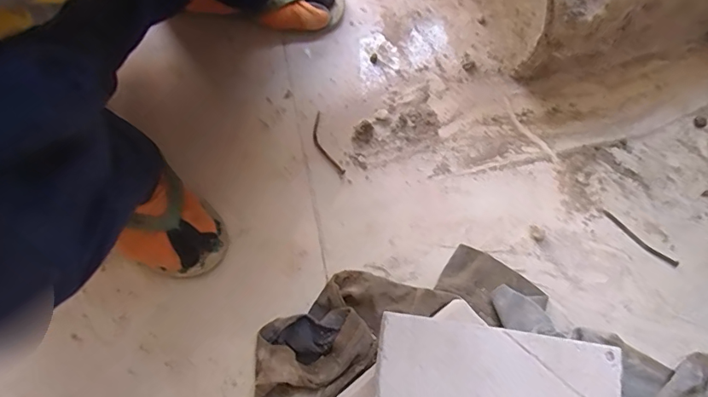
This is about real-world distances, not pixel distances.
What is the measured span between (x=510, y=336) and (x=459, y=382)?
5.8 cm

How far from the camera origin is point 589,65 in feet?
2.019

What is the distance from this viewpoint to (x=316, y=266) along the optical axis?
1.890 ft

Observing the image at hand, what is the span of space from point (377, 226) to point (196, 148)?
25.1 cm

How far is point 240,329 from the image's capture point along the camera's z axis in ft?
1.828

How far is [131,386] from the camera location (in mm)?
545

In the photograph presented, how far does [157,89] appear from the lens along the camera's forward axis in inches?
24.64

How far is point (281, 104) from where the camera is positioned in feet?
2.075

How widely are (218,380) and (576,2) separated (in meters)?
0.567

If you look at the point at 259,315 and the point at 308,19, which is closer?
the point at 259,315

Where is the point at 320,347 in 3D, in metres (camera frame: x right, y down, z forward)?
(-0.038, 0.166, 0.534)

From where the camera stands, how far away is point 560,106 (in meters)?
0.627

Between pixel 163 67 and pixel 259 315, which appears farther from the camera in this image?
pixel 163 67

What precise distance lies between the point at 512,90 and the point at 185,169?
0.434 m

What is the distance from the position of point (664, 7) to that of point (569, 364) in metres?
0.432

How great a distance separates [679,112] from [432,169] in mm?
326

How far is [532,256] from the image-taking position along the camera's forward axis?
1.888ft

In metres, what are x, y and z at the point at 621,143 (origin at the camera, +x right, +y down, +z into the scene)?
(0.339, -0.070, 0.607)

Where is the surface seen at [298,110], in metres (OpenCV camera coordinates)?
(-0.073, -0.116, 0.630)

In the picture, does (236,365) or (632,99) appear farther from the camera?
(632,99)

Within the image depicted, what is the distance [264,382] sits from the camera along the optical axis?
52.0 cm
